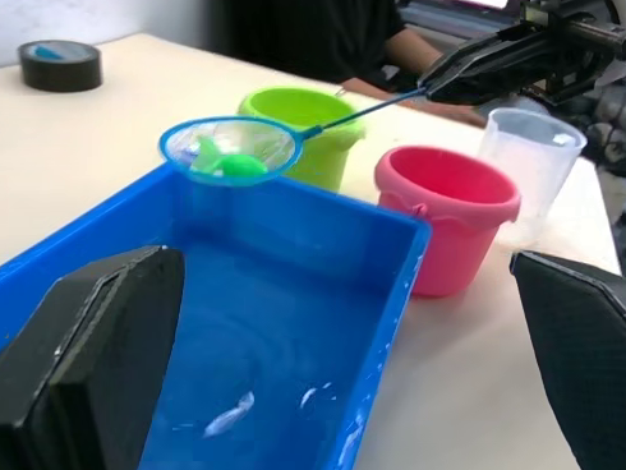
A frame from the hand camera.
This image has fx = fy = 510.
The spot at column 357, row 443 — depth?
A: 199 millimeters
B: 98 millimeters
A
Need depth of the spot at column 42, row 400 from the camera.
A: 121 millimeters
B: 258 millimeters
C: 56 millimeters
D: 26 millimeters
C
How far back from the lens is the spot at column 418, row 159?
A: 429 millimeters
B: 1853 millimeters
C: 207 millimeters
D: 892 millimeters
A
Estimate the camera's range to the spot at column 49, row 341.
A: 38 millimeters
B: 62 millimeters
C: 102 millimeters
B
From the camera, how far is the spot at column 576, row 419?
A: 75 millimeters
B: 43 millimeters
A
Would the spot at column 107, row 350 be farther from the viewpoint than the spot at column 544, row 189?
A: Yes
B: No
B
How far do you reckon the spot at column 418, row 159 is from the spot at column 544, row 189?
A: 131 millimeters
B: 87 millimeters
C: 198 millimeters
A
